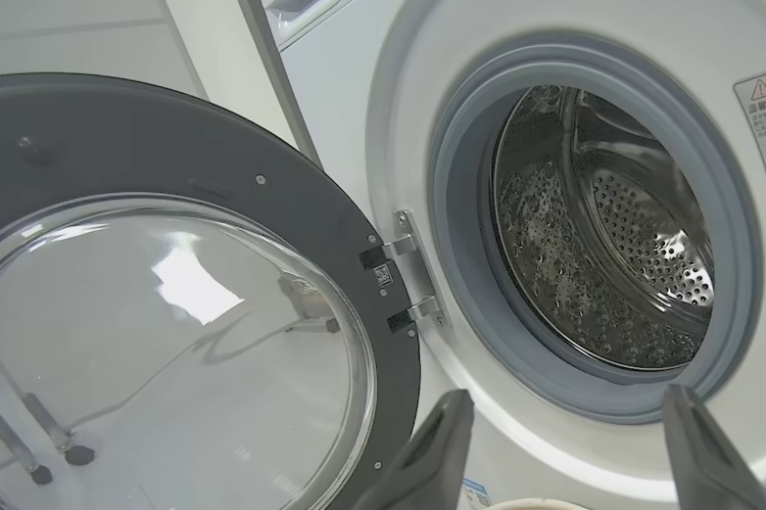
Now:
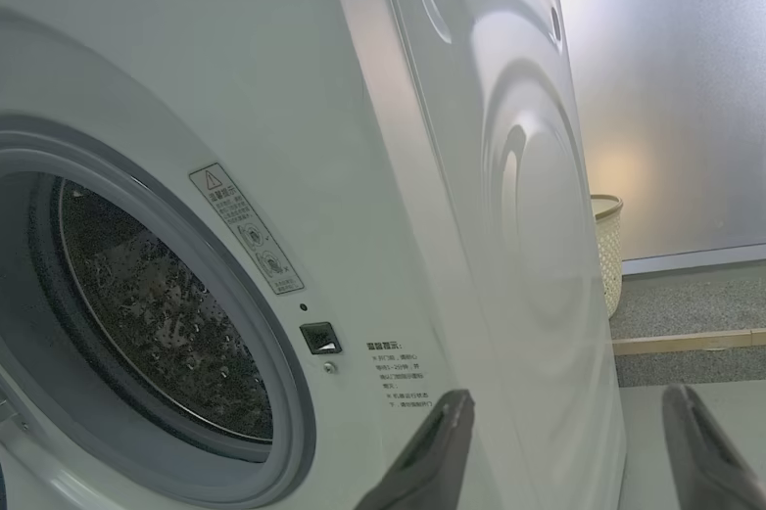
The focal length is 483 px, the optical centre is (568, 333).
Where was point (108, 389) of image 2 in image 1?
[506, 297]
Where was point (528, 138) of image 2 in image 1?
out of view
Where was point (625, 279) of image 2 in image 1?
out of view
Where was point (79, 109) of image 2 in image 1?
[624, 14]
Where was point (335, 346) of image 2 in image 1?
out of view
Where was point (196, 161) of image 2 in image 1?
[752, 69]
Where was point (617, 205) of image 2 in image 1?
out of view
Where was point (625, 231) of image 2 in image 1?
out of view
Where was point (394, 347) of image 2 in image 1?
out of view
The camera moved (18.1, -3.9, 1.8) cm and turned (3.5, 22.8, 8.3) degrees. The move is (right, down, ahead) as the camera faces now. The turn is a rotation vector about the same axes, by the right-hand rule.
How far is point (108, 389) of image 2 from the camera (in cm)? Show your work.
In image 1: (506, 297)
Lens distortion: too large to triangulate
Estimated depth ~ 47.5 cm
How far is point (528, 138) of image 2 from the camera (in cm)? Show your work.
In image 1: out of view, so can't triangulate
Estimated depth ~ 42.4 cm
